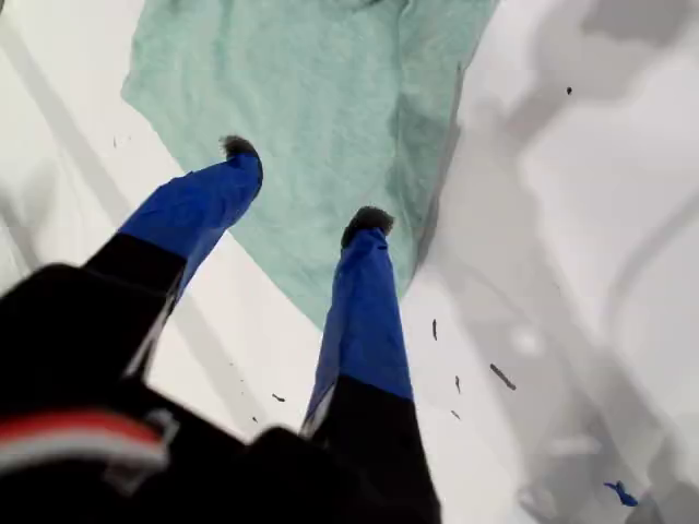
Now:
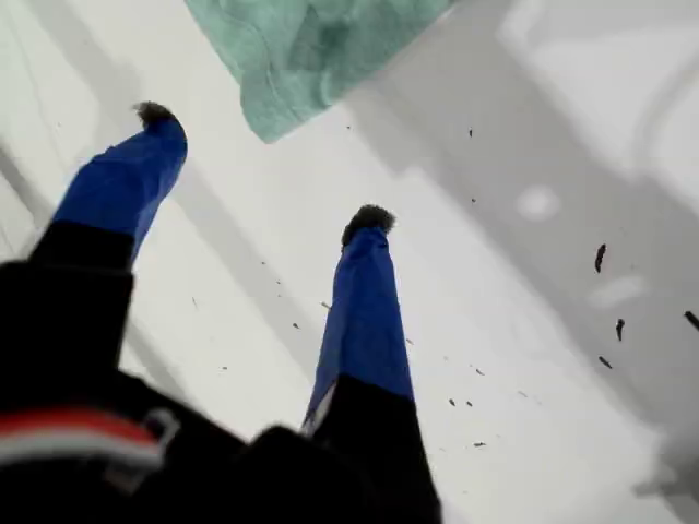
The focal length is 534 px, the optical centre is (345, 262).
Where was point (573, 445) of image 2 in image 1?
[446, 488]
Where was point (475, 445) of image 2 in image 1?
hidden
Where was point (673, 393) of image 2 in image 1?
[495, 425]
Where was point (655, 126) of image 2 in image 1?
[441, 234]
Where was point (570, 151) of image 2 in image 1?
[403, 253]
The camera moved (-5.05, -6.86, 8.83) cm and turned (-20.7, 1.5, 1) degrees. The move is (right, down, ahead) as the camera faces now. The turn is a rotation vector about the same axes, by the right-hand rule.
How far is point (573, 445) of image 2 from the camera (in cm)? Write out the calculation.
In image 1: (446, 488)
Lens distortion: small
Without the rotation = (446, 488) rotated by (20.7, -1.5, -1) degrees = (426, 281)
Parallax in y = 281 − 445 = -164 px
Pixels from centre = 281 − 262 = 19 px
Depth = (focal length × move down − pixels from centre × move ahead) / parallax = (534 × (-6.86) − 19 × 8.83) / (-164) = (-3663.24 − 167.77) / (-164) = -3831.01 / (-164) = 23.4 cm
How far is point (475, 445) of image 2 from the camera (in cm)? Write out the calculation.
In image 1: hidden, so can't triangulate
Estimated depth ≈ 26.6 cm
